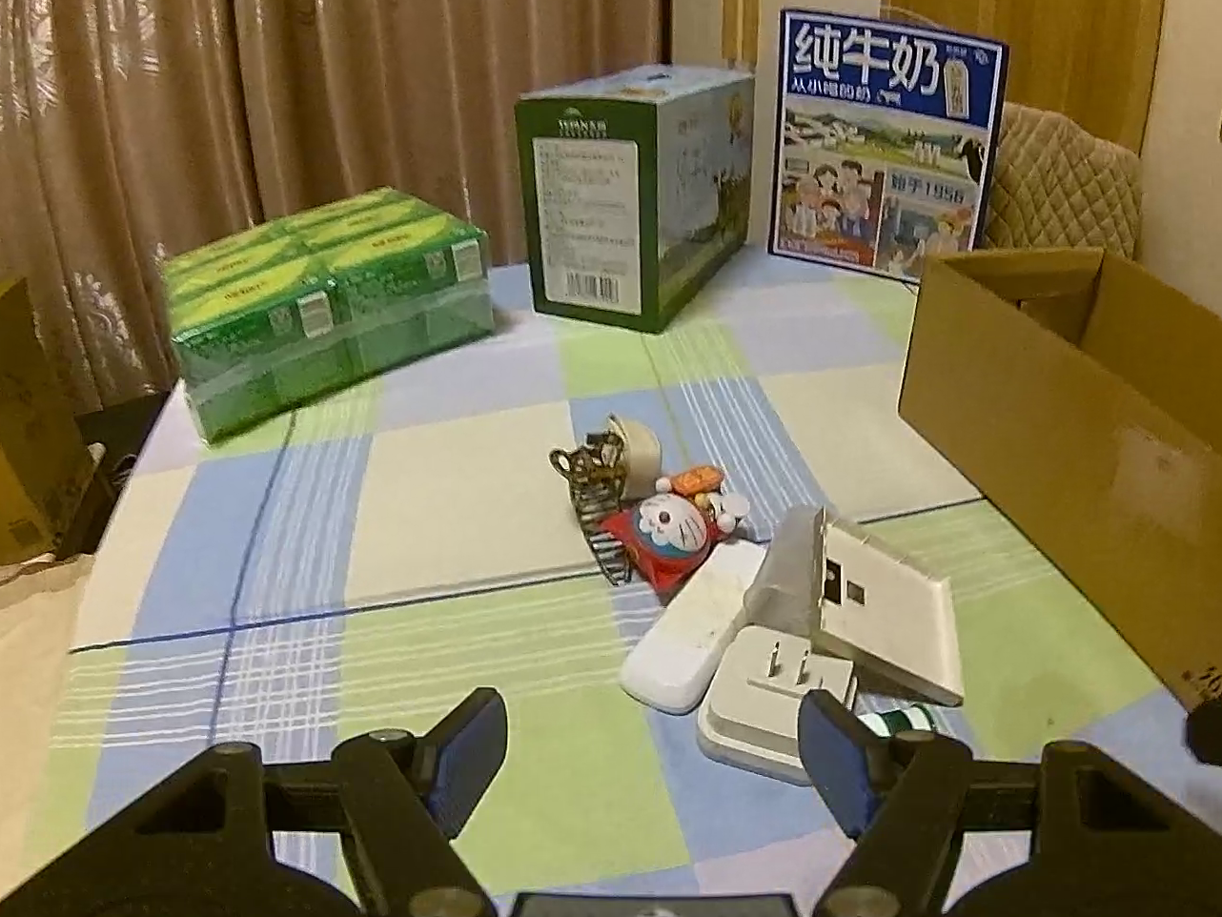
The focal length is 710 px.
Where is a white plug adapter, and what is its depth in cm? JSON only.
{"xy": [770, 703], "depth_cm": 29.2}
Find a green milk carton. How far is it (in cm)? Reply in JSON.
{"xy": [637, 200], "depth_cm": 51.5}
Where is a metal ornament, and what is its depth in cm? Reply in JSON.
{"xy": [600, 486], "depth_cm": 39.6}
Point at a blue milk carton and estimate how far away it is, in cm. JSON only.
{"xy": [885, 131], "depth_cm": 59.6}
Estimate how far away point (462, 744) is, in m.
0.11
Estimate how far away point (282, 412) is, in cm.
50.7
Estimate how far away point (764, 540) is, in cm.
40.7
